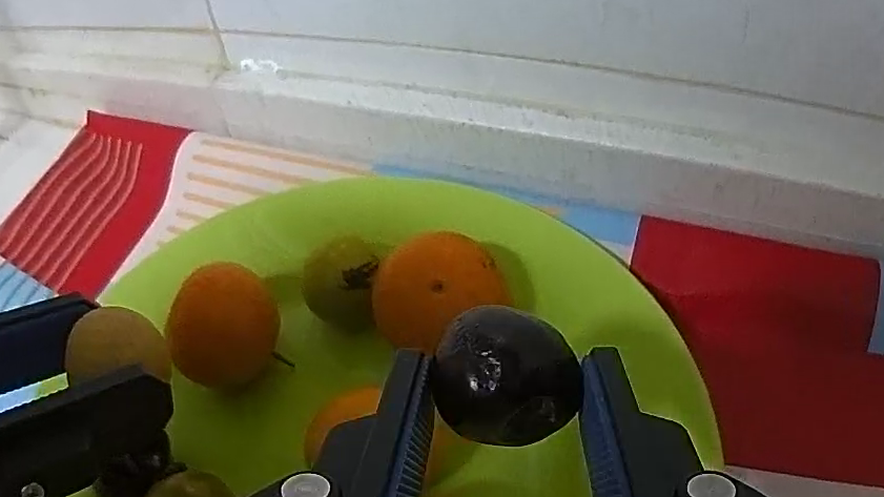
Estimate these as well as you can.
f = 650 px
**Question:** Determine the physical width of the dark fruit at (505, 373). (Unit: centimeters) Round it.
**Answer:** 3

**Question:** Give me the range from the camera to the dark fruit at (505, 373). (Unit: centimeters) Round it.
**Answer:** 11

